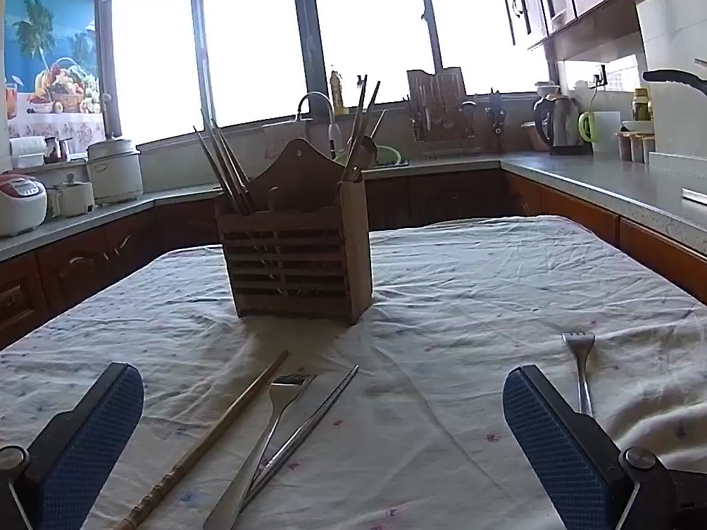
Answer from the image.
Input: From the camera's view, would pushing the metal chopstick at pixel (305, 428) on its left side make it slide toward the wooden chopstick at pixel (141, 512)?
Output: no
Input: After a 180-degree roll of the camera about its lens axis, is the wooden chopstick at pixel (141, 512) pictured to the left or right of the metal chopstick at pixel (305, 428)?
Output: right
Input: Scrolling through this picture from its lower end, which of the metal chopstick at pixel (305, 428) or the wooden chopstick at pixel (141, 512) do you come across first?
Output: the wooden chopstick
